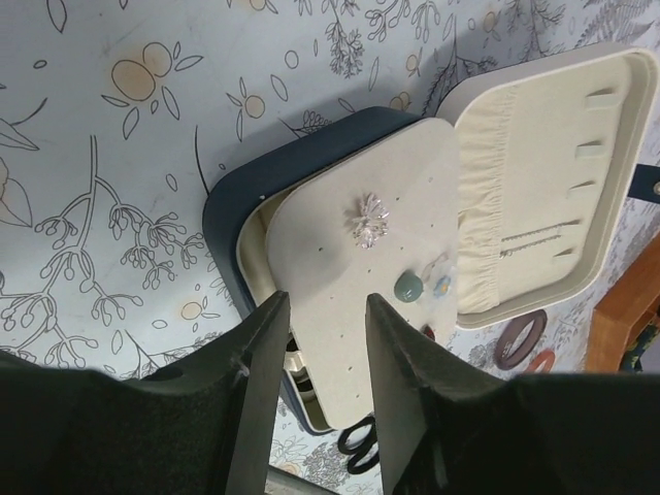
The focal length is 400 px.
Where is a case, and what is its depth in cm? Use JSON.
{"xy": [532, 162], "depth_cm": 21.0}
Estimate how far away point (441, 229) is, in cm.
19.4
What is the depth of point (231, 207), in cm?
14.0
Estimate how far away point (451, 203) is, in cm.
19.0
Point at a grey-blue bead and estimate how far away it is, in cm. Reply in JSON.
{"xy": [408, 288], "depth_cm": 19.2}
